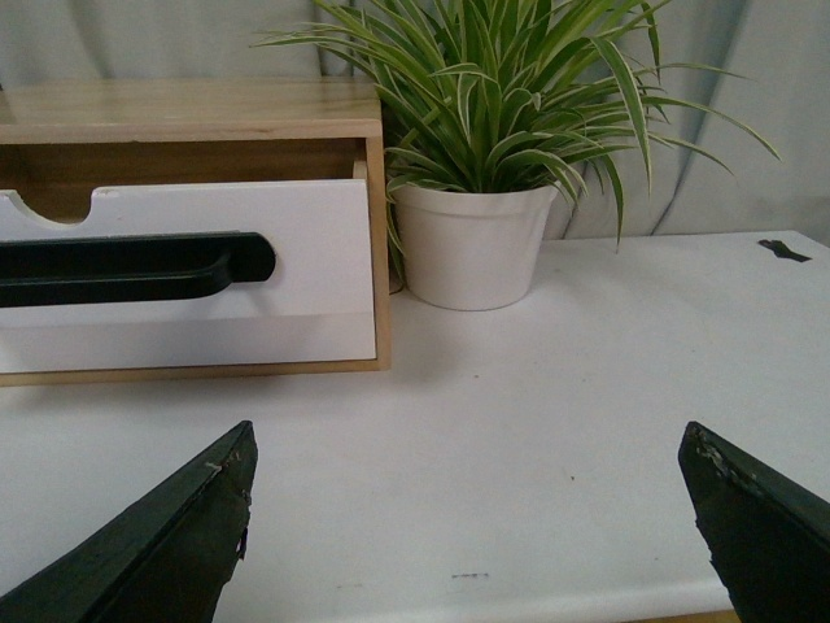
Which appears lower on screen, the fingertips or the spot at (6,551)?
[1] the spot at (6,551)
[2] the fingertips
1
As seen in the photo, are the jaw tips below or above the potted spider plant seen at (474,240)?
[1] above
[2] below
2
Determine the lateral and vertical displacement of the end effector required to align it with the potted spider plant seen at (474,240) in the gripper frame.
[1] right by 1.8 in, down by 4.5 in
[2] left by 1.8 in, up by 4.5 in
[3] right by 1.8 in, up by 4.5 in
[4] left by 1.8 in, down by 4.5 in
1
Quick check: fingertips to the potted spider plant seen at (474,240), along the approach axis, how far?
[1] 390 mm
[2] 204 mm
1
